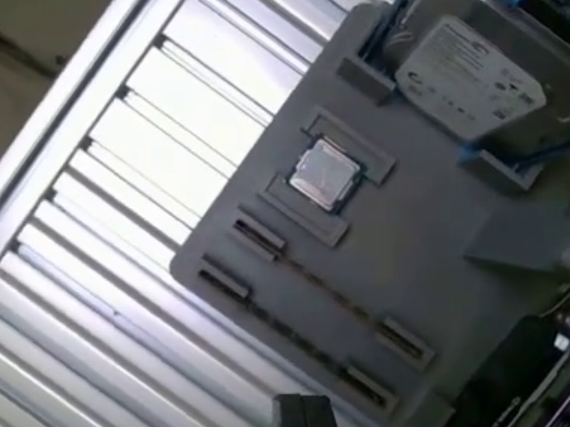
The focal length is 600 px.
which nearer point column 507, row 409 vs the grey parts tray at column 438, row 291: point column 507, row 409
